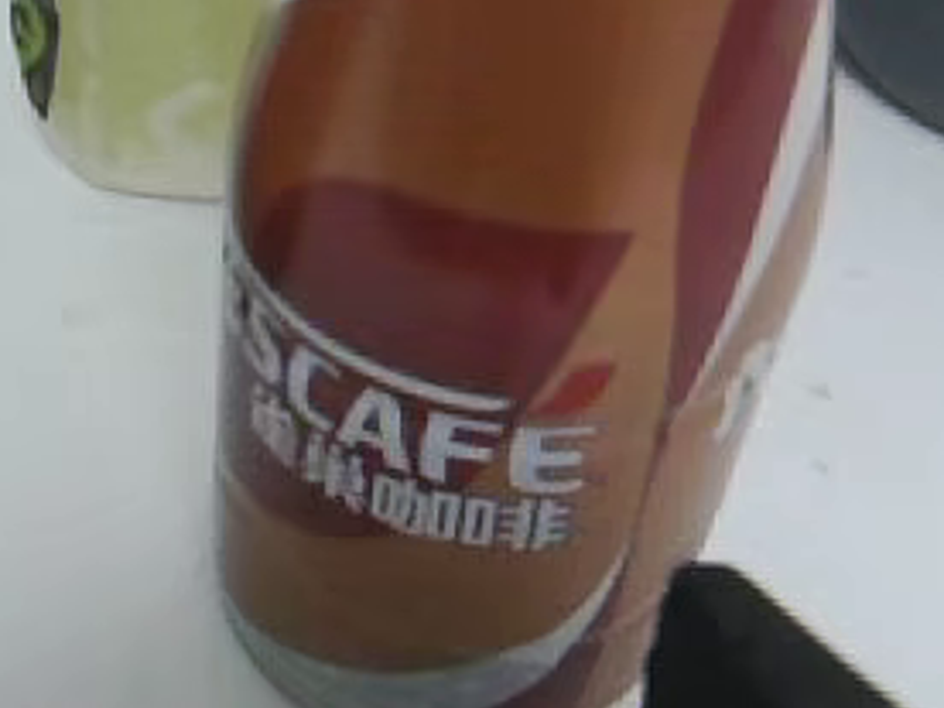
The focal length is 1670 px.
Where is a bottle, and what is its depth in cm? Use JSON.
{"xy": [535, 152], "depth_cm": 12.8}
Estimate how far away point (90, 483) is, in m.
0.214
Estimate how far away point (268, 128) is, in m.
0.146
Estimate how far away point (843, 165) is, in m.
0.266
